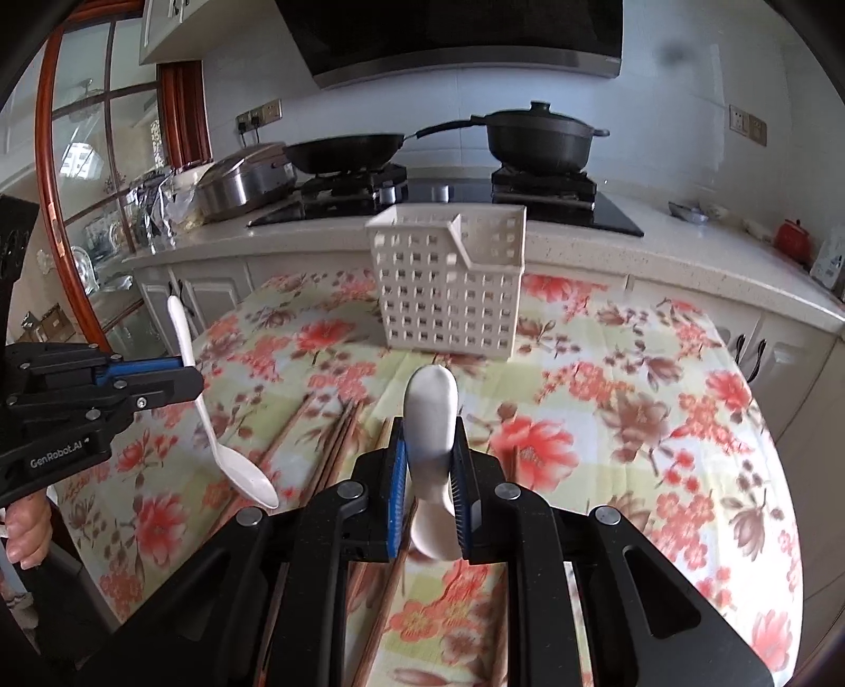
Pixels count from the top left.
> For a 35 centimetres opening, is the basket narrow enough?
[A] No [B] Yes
B
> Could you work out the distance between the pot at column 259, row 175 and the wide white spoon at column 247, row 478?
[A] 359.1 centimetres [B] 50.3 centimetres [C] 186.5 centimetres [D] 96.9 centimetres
D
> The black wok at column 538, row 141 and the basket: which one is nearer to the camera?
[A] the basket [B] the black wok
A
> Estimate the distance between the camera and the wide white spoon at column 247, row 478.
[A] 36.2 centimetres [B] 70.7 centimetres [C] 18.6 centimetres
C
